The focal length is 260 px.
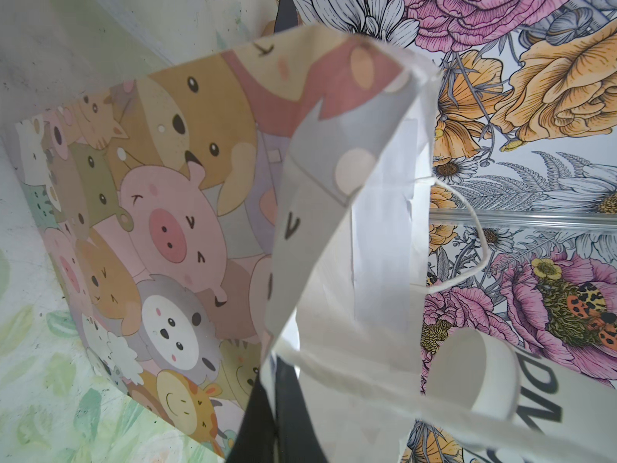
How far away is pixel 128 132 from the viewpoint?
102 millimetres

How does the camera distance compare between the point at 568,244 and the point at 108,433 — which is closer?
the point at 108,433

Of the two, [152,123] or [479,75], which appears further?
[479,75]

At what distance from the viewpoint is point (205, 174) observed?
9.4cm

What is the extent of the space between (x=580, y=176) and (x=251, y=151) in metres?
0.912

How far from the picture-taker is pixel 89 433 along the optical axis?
0.717ft

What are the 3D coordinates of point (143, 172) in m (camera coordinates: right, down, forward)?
(-0.073, -0.024, 0.106)

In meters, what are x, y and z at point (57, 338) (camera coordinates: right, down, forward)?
(-0.204, 0.082, 0.189)

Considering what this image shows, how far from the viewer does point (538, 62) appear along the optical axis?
49.7 cm

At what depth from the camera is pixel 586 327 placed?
0.738 m

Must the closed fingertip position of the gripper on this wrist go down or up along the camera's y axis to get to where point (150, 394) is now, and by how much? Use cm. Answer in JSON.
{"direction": "down", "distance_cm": 6.1}

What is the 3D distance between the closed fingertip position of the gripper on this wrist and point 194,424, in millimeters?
107

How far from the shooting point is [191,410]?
15.4cm

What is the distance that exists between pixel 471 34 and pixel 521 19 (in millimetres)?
64

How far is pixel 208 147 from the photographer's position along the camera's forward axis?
0.089 metres

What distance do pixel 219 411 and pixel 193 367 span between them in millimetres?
26

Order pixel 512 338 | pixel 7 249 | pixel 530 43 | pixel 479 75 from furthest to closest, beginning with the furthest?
1. pixel 512 338
2. pixel 479 75
3. pixel 530 43
4. pixel 7 249

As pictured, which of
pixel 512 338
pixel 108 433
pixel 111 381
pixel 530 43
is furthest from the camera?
pixel 512 338

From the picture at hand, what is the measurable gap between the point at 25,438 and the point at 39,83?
252 mm

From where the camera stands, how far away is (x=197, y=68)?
0.079m

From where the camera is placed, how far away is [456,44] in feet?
1.615

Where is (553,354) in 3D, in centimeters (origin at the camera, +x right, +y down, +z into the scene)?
(62.9, 29.6, 76.5)

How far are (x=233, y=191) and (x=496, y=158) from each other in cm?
79.7

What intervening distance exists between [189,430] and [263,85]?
19.2 centimetres

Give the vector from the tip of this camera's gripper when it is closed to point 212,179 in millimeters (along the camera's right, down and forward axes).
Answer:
(-25, -66, -2)

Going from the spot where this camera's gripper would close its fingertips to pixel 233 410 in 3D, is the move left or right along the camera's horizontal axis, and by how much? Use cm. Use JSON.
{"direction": "left", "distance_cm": 2.8}
